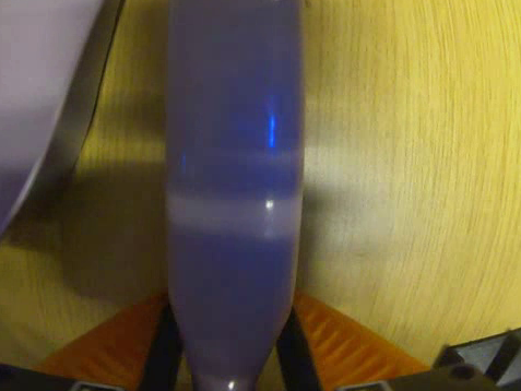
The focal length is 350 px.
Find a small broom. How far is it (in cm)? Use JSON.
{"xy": [234, 123], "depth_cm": 9.0}
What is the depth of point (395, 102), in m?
0.138
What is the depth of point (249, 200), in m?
0.092
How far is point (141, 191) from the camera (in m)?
0.151
